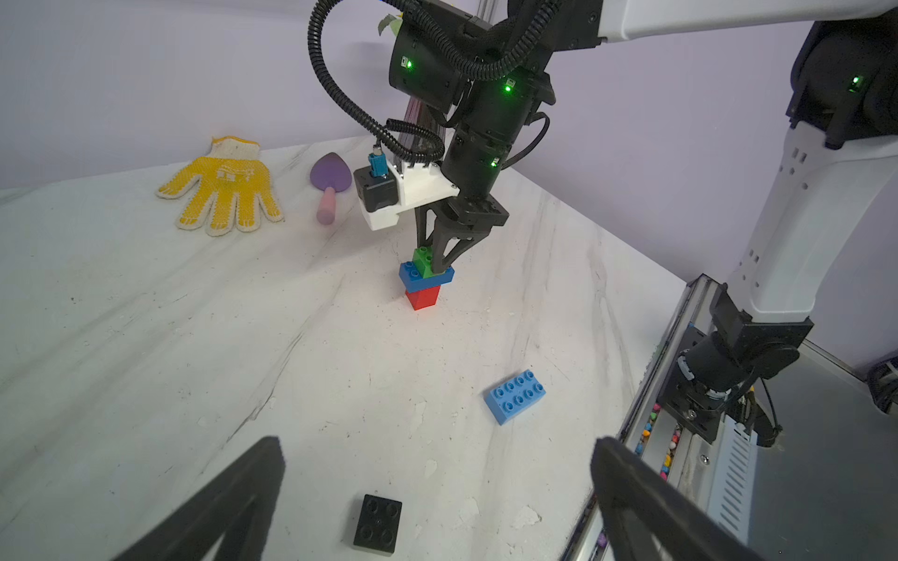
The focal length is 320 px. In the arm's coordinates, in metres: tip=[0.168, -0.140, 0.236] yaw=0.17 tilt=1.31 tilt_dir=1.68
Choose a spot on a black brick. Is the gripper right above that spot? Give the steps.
Black brick: at (378, 521)
Spot straight below the gripper: below the picture
Error right in the picture ≈ -0.004 m
Error up in the picture ≈ 0.024 m
Picture right, in the arm's axes = (cos(yaw), sin(yaw)) = (cos(0.17), sin(0.17)) = (0.986, 0.169)
Picture up, in the arm's axes = (-sin(yaw), cos(yaw)) = (-0.169, 0.986)
Move = error right × picture right + error up × picture up = -0.004 × (0.986, 0.169) + 0.024 × (-0.169, 0.986) = (-0.008, 0.023) m
Target = tip + move = (0.168, -0.140) + (-0.008, 0.023) = (0.160, -0.117) m
Length of the move = √((-0.008)² + 0.023²) = 0.024 m
Lined up (within 0.02 m)? 0.024 ≥ 0.02, so no
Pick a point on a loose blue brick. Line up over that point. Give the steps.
Loose blue brick: at (515, 396)
Spot straight below the gripper: below the picture
Error right in the picture ≈ 0.131 m
Error up in the picture ≈ 0.139 m
Picture right, in the arm's axes = (cos(yaw), sin(yaw)) = (cos(0.17), sin(0.17)) = (0.986, 0.169)
Picture up, in the arm's axes = (-sin(yaw), cos(yaw)) = (-0.169, 0.986)
Move = error right × picture right + error up × picture up = 0.131 × (0.986, 0.169) + 0.139 × (-0.169, 0.986) = (0.106, 0.159) m
Target = tip + move = (0.168, -0.140) + (0.106, 0.159) = (0.274, 0.019) m
Length of the move = √(0.106² + 0.159²) = 0.191 m
Lined up to begin with (within 0.02 m)? 0.191 ≥ 0.02, so no
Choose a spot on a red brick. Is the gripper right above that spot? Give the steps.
Red brick: at (422, 297)
Spot straight below the gripper: below the picture
Error right in the picture ≈ 0.018 m
Error up in the picture ≈ 0.251 m
Picture right, in the arm's axes = (cos(yaw), sin(yaw)) = (cos(0.17), sin(0.17)) = (0.986, 0.169)
Picture up, in the arm's axes = (-sin(yaw), cos(yaw)) = (-0.169, 0.986)
Move = error right × picture right + error up × picture up = 0.018 × (0.986, 0.169) + 0.251 × (-0.169, 0.986) = (-0.025, 0.251) m
Target = tip + move = (0.168, -0.140) + (-0.025, 0.251) = (0.143, 0.111) m
Length of the move = √((-0.025)² + 0.251²) = 0.252 m
Lined up (within 0.02 m)? 0.252 ≥ 0.02, so no
